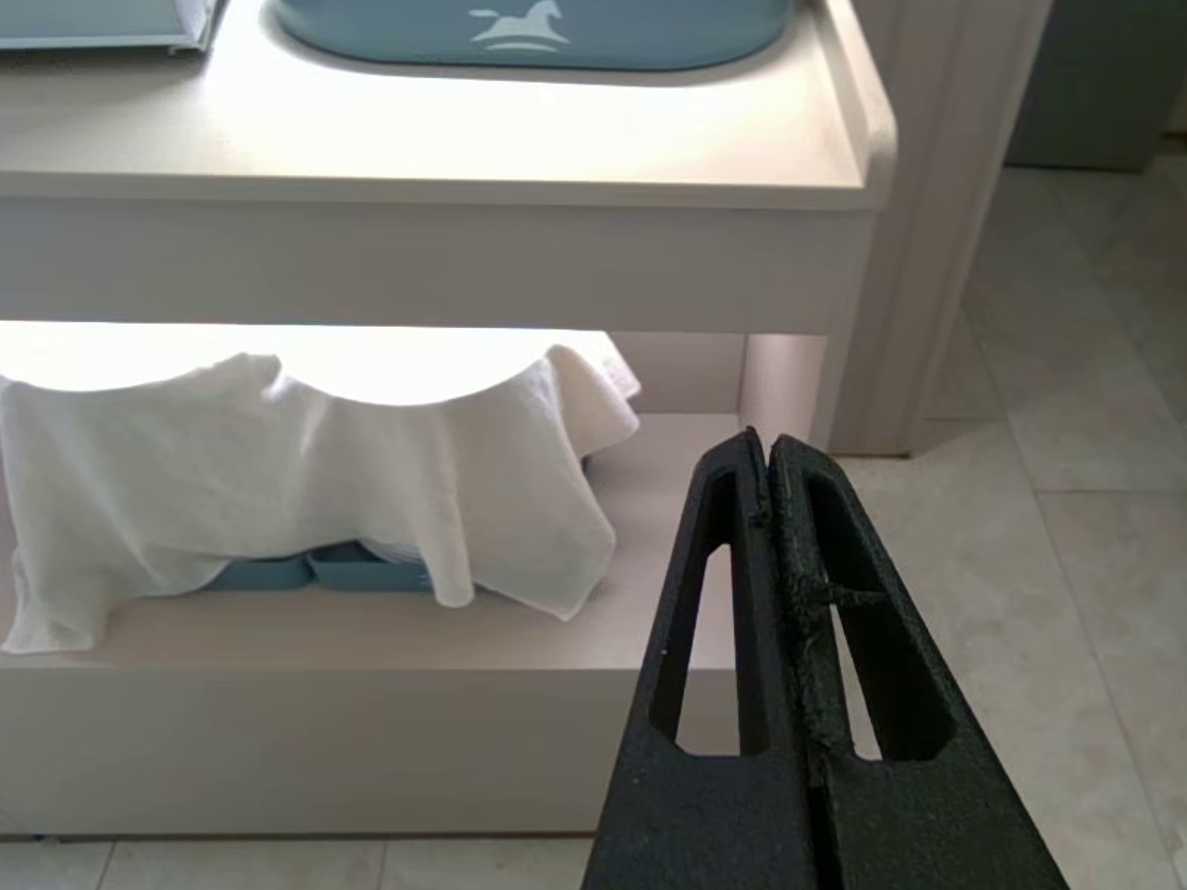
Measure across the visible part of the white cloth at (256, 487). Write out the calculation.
Physical size ≈ 47.2 cm
Edges: (6, 487), (589, 487)
Apparent size = 589 - 6 = 583 px
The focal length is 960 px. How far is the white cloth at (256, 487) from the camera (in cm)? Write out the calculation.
Distance from the camera = focal length × physical size / apparent size = 960 × 47.2 / 583 = 77.7 cm
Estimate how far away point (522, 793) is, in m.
1.049
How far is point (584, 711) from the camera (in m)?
0.912
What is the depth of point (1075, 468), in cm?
156.3
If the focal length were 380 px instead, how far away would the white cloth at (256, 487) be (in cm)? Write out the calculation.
Distance from the camera = focal length × physical size / apparent size = 380 × 47.2 / 583 = 30.8 cm
